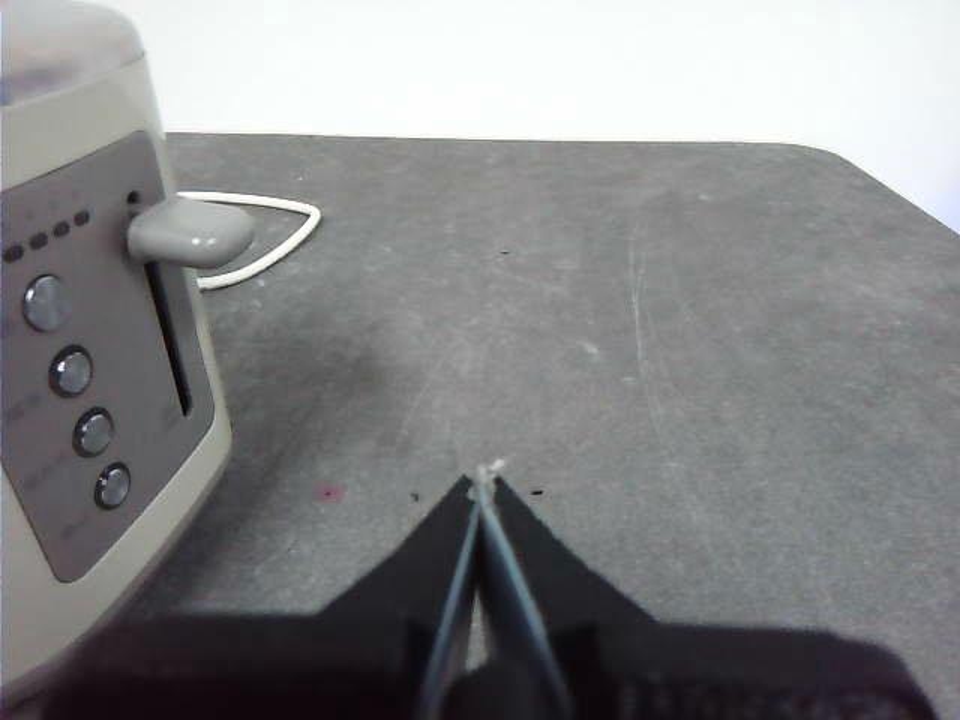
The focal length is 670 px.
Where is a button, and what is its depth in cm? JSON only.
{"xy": [45, 299], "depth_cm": 17.0}
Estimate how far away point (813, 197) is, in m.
0.616
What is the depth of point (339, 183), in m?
0.606
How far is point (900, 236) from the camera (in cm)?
54.8
